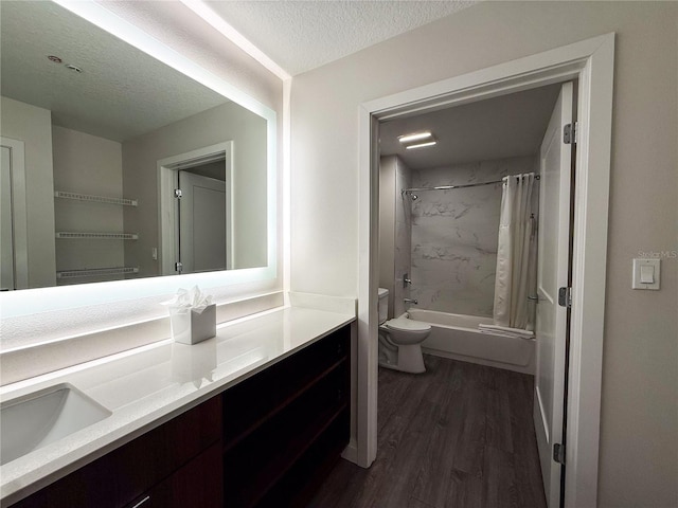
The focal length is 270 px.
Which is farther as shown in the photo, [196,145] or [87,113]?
[196,145]

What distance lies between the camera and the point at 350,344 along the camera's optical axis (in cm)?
159

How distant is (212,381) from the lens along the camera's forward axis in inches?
32.5

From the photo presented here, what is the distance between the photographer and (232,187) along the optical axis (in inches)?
65.6

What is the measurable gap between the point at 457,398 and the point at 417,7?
8.70 feet

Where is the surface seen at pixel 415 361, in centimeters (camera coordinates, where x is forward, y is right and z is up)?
(269, 77, -107)

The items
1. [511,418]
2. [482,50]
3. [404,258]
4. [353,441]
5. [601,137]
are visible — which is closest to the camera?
[601,137]

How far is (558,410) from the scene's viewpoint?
1.21 metres

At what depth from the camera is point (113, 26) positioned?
3.51 ft

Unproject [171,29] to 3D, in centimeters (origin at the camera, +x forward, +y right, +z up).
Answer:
(125, -77, 104)

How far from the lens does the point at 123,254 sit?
3.83 feet

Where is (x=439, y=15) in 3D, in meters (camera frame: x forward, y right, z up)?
(1.33, 0.49, 1.17)

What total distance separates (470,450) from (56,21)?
2.85 meters

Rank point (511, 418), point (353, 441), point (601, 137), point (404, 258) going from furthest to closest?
1. point (404, 258)
2. point (511, 418)
3. point (353, 441)
4. point (601, 137)

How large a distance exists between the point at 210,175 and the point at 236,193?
0.18 m

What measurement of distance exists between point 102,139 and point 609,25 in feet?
6.67

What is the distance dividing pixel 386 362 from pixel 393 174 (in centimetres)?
216

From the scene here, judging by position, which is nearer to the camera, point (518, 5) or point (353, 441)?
point (518, 5)

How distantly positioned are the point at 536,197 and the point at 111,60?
3546 mm

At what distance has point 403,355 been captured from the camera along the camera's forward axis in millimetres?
2723

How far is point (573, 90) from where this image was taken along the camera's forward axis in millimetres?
1166

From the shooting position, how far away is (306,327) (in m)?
1.37

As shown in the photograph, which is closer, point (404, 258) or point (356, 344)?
point (356, 344)
